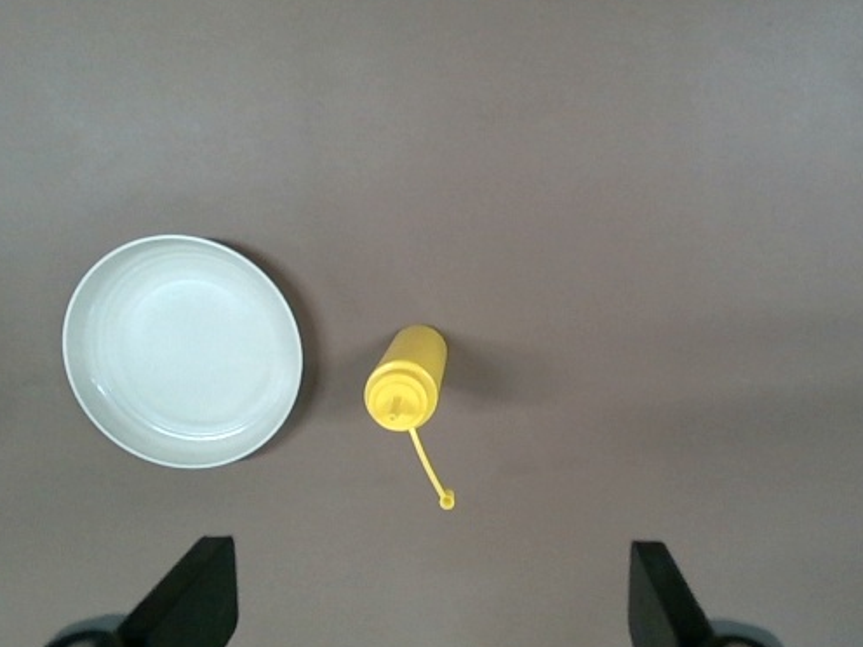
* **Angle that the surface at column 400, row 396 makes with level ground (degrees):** 12°
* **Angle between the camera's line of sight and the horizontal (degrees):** 77°
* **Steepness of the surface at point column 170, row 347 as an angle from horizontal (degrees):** 2°
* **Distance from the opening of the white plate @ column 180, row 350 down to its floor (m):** 0.018 m
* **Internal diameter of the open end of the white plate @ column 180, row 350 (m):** 0.185 m
